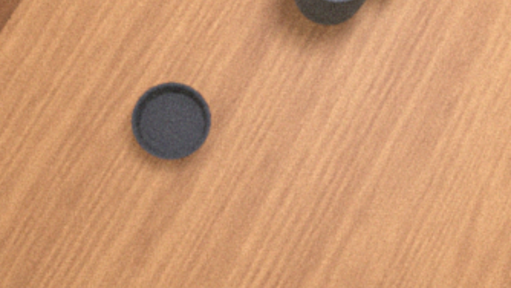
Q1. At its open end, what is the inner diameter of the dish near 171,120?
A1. About 7.2 cm.

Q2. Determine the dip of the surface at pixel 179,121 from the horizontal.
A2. About 0°.

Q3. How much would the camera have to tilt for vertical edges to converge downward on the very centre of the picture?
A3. About 14°.

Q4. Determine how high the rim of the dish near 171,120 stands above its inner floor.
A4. About 1.2 cm.

